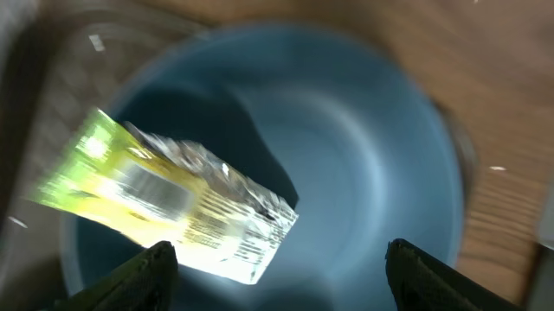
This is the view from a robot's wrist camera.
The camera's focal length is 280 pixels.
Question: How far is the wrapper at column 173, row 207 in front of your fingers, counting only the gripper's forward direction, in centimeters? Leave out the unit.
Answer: 2.8

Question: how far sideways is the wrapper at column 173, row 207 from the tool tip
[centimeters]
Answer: left by 4.5

